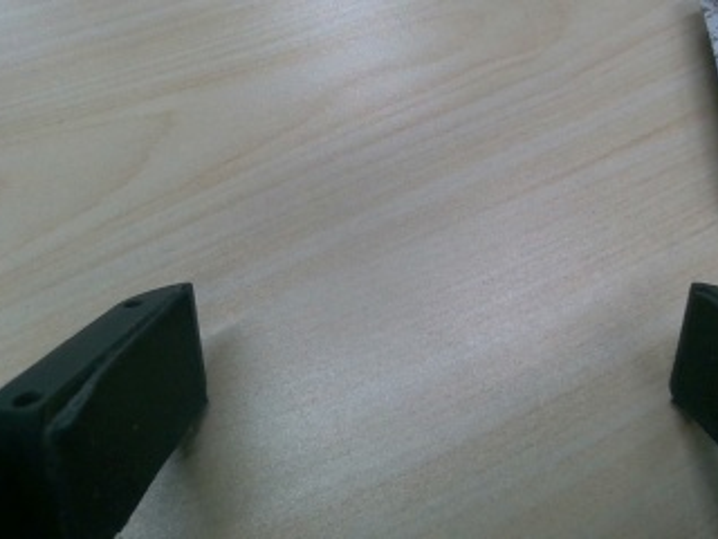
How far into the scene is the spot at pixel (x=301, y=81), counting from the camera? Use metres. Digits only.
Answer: 0.137
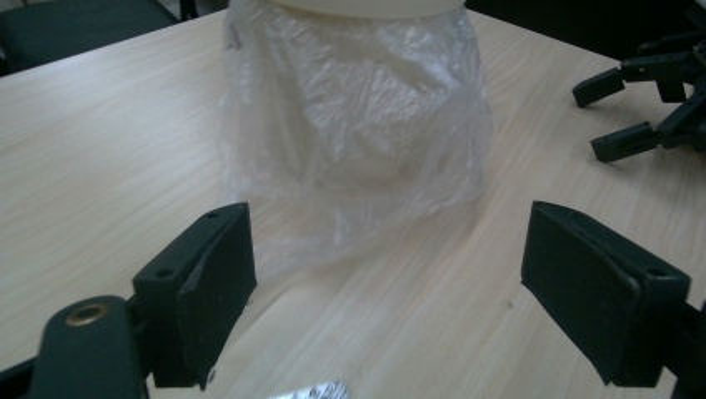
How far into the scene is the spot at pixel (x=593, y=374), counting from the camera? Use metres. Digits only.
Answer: 0.188
